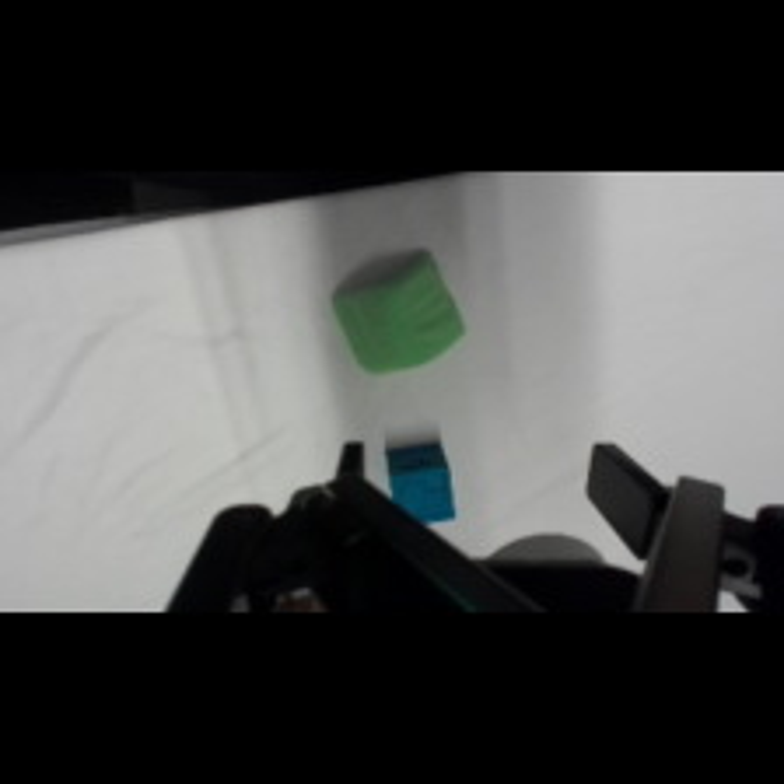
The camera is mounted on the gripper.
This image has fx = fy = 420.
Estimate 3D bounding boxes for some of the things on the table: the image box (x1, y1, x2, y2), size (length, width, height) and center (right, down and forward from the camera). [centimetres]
green block: [332, 256, 466, 374]; [10.1, 8.2, 4.4]; [0.8, -6.4, 37.1] cm
blue cube: [388, 444, 455, 525]; [6.4, 5.6, 4.9]; [2.8, 8.7, 41.1] cm

